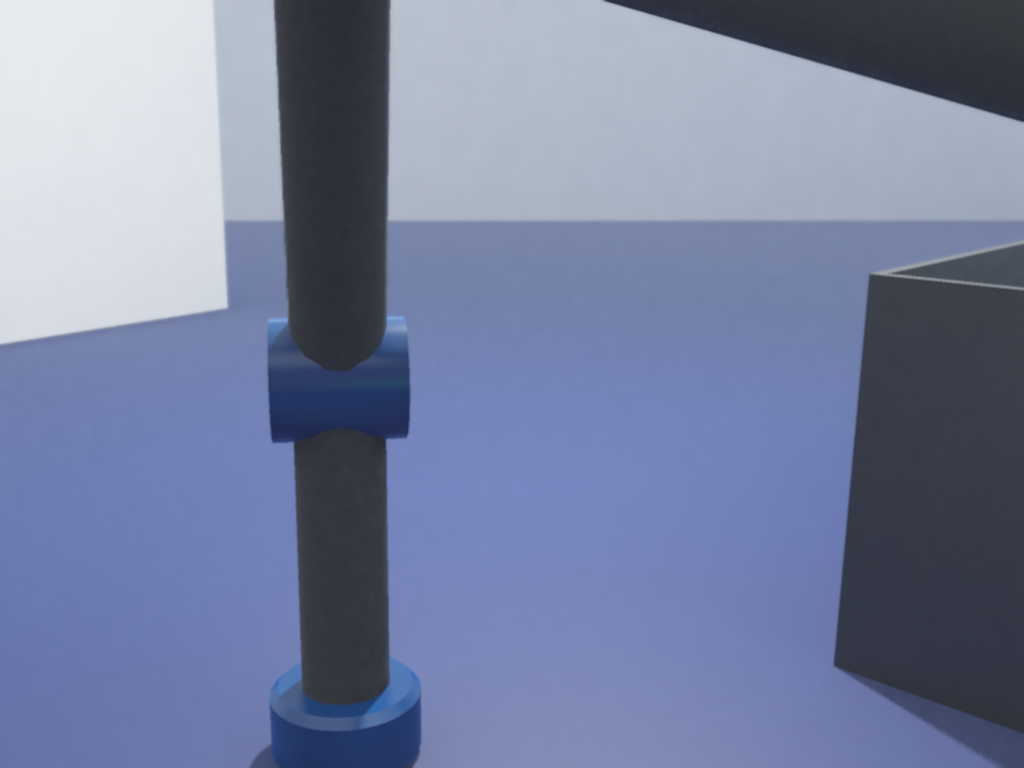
- sensor-to-pixel (775,80) distance: 3365 millimeters.
- pixel (531,97) camera depth: 3262 millimeters.
- pixel (277,421) camera depth: 452 millimeters.
- pixel (288,282) depth value: 441 millimeters.
- distance from camera to pixel (288,455): 973 millimeters.
- pixel (869,72) compared to pixel (972,389), nearer: Pixel (869,72).
- pixel (531,97) / pixel (972,389) distance: 2869 millimeters.
